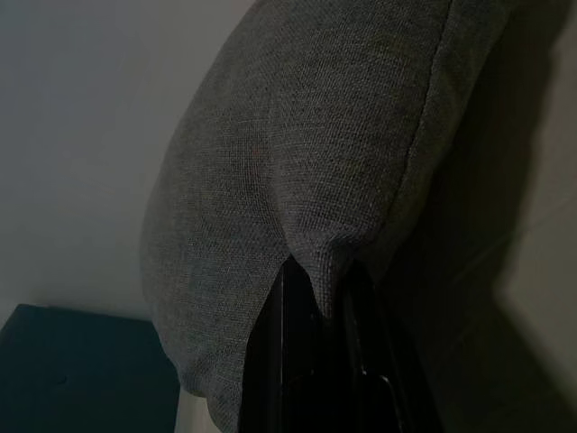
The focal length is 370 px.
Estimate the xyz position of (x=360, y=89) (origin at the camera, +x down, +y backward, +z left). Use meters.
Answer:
(-0.032, -0.093, -0.018)

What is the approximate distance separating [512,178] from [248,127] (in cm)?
8.8

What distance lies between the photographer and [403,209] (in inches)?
3.56

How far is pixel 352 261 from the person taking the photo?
3.44 inches

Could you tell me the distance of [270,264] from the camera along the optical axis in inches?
4.38

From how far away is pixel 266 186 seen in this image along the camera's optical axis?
0.11m

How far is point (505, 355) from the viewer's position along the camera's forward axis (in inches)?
4.02

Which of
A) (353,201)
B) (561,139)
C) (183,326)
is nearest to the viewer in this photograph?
(353,201)

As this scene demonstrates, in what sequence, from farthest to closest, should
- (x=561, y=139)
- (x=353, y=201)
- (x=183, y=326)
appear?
(x=183, y=326) > (x=561, y=139) > (x=353, y=201)

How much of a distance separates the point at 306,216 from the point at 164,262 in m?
0.10

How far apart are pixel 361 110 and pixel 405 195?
2.4 centimetres

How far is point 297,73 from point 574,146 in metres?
0.08

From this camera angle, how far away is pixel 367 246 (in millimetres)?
87

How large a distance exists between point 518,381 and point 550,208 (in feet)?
0.16

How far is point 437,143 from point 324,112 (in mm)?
32

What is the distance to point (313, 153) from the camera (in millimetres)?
92

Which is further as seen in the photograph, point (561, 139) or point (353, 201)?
point (561, 139)

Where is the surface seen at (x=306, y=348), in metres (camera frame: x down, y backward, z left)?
(0.026, -0.070, -0.003)

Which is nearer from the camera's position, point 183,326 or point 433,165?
point 433,165

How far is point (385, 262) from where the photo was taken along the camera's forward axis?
0.327 feet

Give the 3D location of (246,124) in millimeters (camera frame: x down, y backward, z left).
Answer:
(-30, -124, 14)

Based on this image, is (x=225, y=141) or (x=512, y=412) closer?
(x=512, y=412)

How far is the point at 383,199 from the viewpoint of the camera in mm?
85
